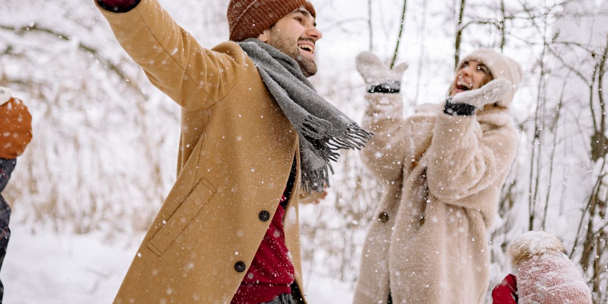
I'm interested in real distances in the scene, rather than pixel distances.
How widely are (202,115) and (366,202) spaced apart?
10.7ft

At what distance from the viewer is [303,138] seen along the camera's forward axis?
4.78ft

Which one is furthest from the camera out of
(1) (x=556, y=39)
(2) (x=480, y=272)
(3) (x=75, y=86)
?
(3) (x=75, y=86)

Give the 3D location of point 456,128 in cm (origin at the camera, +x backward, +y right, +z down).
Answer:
(-204, 57, -9)

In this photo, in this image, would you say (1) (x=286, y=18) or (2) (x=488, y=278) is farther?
(2) (x=488, y=278)

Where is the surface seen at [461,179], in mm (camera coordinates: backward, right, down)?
(-2092, 598, 103)

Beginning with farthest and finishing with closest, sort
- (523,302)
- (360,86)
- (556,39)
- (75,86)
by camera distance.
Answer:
1. (75,86)
2. (360,86)
3. (556,39)
4. (523,302)

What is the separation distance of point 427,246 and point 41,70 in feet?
16.0

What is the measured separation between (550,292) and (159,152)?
4.53 metres

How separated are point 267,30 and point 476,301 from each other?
1.50 metres

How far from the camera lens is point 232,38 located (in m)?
1.80

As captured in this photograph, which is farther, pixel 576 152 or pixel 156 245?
pixel 576 152

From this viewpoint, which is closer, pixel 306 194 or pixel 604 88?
pixel 306 194

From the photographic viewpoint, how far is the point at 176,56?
1.17m

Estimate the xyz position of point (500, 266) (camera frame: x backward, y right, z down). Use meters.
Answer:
(-3.53, 1.25, 0.73)

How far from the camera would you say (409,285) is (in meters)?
2.19

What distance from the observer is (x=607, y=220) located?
3.22m

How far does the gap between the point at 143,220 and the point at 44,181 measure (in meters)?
1.01

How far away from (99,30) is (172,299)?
533 cm

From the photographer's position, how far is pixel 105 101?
19.4 feet

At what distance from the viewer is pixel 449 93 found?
2.45 metres

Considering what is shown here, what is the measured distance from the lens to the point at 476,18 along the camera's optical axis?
357cm

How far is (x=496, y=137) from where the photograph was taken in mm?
2284
